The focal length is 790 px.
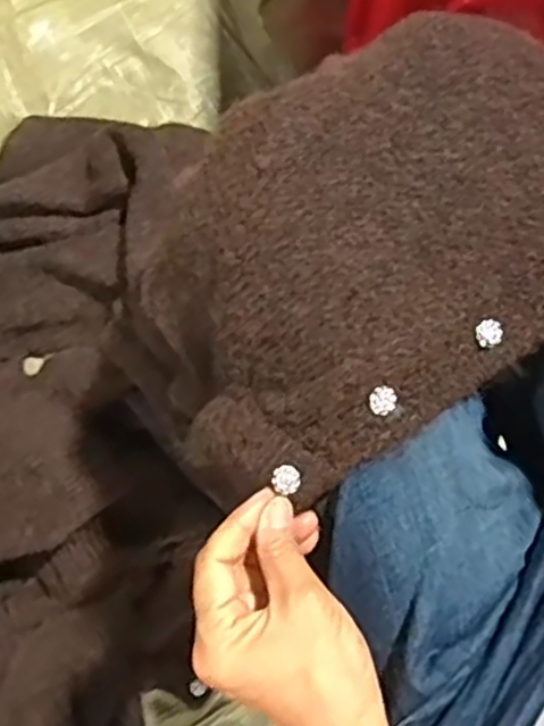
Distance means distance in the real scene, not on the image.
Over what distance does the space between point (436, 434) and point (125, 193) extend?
1.606 feet

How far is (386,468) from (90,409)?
423 mm

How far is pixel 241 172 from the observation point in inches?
16.70

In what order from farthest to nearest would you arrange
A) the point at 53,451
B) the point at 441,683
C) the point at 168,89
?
the point at 168,89 > the point at 53,451 > the point at 441,683

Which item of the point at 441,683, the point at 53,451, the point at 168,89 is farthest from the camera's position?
the point at 168,89

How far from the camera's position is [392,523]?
41.3 centimetres

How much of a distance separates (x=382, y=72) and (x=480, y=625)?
30.3 cm

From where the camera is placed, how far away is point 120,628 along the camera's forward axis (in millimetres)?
768

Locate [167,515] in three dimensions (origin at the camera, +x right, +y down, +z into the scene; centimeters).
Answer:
(-9.5, 13.9, 75.7)

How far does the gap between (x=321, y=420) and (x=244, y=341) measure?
0.063 metres

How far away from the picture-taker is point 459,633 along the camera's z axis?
0.412m

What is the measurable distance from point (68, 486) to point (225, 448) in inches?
12.97

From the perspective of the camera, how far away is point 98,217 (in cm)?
80.8

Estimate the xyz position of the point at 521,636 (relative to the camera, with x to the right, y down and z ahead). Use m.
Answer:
(0.124, 0.135, 0.399)

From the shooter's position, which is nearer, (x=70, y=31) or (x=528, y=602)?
(x=528, y=602)

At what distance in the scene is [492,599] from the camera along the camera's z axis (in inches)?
16.26

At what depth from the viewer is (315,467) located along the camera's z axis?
16.21 inches

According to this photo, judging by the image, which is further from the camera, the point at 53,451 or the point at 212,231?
the point at 53,451

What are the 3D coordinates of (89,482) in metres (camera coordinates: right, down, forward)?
(-0.161, 0.104, 0.732)

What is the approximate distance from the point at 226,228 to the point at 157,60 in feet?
1.820

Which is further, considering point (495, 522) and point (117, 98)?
point (117, 98)

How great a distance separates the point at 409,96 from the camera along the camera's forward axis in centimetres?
42.4

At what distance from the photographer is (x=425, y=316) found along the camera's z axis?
1.339ft
